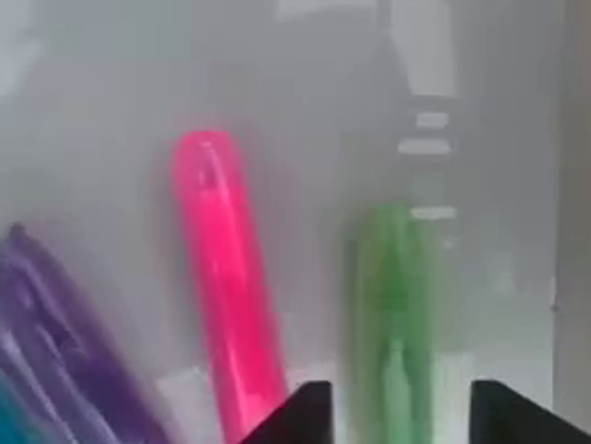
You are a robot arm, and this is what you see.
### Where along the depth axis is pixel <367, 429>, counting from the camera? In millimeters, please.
about 130 mm

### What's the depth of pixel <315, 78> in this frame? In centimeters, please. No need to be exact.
about 12 cm

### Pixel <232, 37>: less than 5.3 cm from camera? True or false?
false

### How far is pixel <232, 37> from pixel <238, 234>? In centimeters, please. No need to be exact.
about 3 cm

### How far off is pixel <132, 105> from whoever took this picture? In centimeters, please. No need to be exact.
about 11 cm

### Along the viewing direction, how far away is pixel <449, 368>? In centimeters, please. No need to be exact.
about 13 cm

